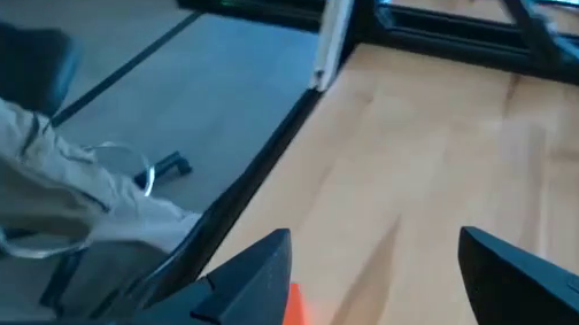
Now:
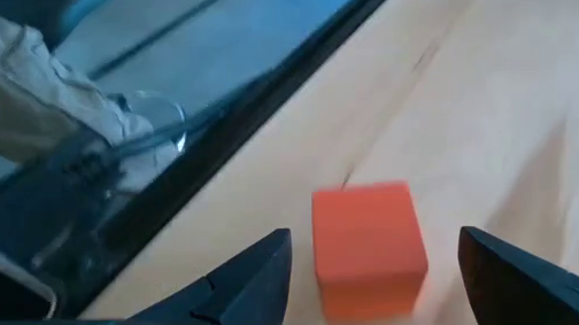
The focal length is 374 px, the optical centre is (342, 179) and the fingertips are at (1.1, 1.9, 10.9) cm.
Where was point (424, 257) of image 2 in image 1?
[301, 310]
